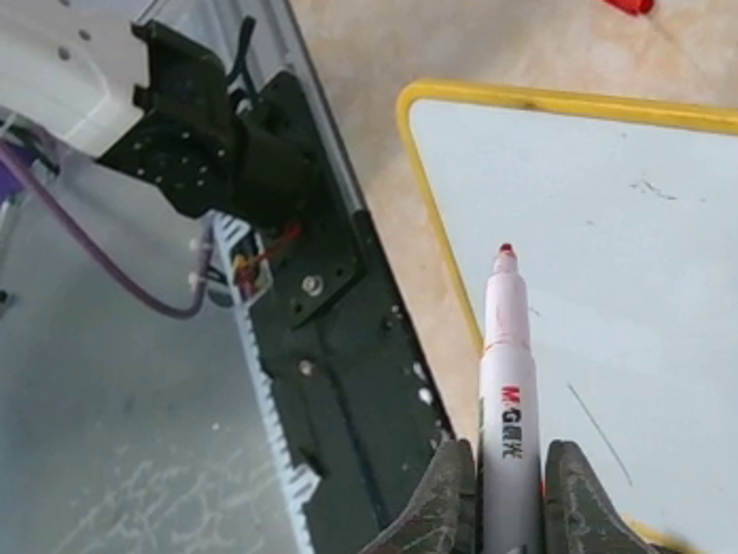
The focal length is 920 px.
Prompt: Estimate the camera's range to pixel 115,298. Reply in plain English.
Response: Pixel 115,298 sits about 79.5 cm away.

Prompt: In this photo, does the white marker at 510,376 lie less than 30 cm from the point the shot was taken from? (yes/no)
Response: yes

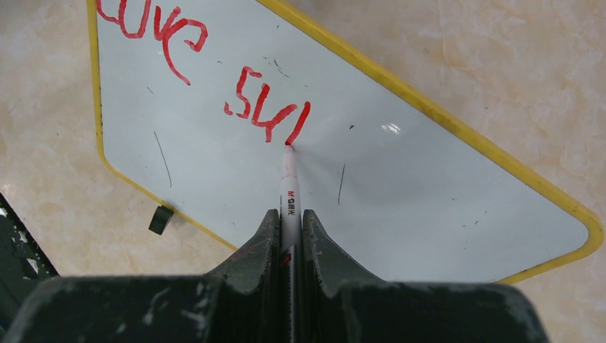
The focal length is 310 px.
Prompt: Estimate the camera's range to the whiteboard at 429,214. Reply in plain English.
Response: The whiteboard at 429,214 sits about 17.5 cm away.

Prompt: In this photo, does the marker at 289,175 lie less than 30 cm from the point the shot was taken from? (yes/no)
Response: yes

